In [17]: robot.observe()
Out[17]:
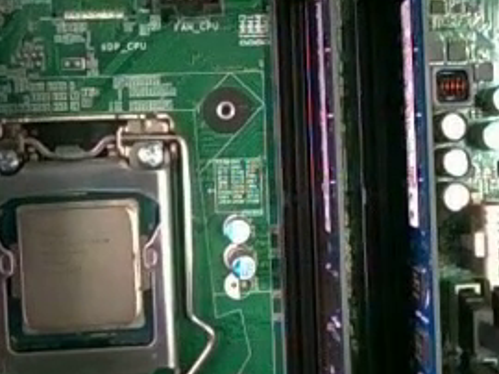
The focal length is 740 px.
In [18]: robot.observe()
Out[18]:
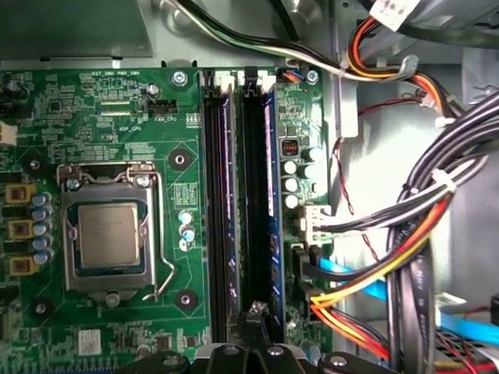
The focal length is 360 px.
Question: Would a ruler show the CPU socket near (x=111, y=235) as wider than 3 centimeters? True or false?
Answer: true

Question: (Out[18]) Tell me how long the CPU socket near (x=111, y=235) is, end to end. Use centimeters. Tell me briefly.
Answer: The object referred to as the CPU socket near (x=111, y=235) is roughly 7.4 centimeters long.

